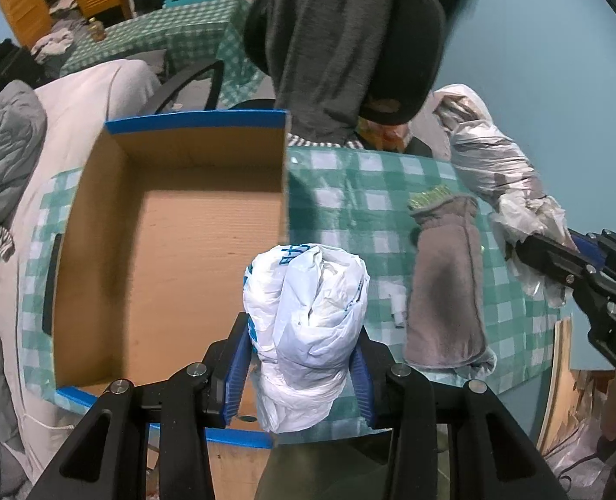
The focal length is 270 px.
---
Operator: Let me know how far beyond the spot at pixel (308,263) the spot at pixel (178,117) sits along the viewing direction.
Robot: 13.4 centimetres
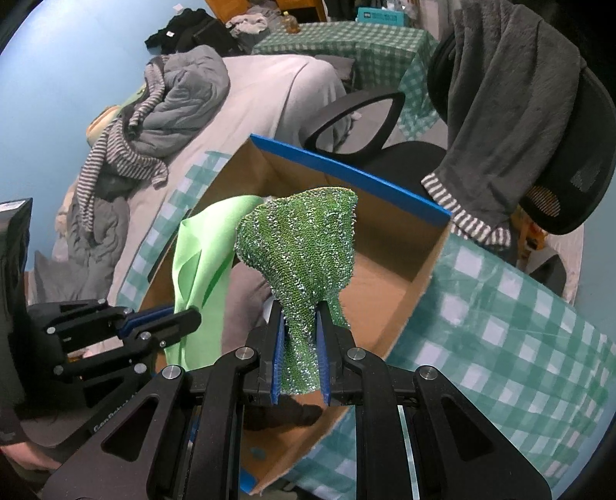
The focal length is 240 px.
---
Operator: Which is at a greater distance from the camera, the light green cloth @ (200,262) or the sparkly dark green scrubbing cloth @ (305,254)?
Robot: the light green cloth
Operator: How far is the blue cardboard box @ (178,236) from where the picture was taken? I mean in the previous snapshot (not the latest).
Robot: 30.5 centimetres
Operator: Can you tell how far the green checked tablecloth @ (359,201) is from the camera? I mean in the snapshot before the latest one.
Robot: 34.6 centimetres
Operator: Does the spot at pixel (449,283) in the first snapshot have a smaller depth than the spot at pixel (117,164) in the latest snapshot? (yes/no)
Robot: yes
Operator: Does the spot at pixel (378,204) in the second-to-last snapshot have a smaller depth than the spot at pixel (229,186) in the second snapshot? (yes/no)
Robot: no
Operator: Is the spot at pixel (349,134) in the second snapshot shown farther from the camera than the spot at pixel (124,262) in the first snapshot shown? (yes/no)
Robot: yes
